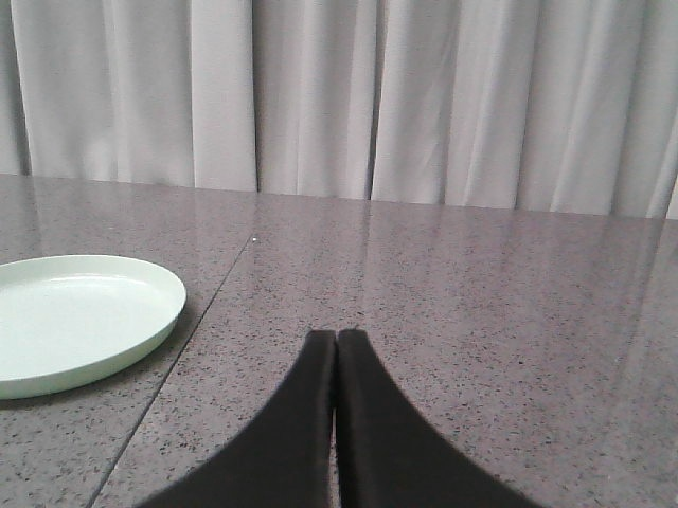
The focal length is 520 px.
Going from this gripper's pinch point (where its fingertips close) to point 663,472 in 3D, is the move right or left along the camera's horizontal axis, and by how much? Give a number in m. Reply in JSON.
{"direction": "right", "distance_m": 0.169}

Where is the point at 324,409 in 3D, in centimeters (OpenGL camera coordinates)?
(-0.2, -2.7, -8.3)

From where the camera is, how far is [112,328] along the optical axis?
1.206 feet

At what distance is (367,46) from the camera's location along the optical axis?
741 millimetres

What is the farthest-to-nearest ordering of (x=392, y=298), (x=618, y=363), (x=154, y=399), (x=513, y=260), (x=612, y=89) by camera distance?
(x=612, y=89), (x=513, y=260), (x=392, y=298), (x=618, y=363), (x=154, y=399)

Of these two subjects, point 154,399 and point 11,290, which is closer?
point 154,399

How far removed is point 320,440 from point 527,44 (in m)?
0.76

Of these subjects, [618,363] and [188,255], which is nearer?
[618,363]

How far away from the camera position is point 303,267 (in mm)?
494

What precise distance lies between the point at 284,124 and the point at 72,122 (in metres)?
0.31

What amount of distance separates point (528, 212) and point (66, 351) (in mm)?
614

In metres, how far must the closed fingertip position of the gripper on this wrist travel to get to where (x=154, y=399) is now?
0.22

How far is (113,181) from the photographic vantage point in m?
0.79

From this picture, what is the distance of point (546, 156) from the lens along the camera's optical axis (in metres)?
0.79

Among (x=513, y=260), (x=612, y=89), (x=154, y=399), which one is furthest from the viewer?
(x=612, y=89)

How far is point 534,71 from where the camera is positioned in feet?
2.48

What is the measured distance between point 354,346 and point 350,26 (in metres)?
0.70

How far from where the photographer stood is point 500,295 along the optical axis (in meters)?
0.47

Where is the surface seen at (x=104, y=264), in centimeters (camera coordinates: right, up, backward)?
(-20.3, -2.2, -45.6)

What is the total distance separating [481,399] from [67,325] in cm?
28.6

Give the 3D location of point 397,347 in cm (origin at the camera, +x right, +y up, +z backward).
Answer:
(4.3, -7.9, -37.6)

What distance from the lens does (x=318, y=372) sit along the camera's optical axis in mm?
94

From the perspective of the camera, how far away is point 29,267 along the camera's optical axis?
437 millimetres

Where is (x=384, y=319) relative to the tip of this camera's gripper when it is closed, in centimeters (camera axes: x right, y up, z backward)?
(3.6, -3.4, -29.4)

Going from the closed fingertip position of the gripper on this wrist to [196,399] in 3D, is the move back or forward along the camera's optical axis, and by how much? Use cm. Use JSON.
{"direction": "forward", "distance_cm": 18.7}

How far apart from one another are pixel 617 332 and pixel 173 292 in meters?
0.35
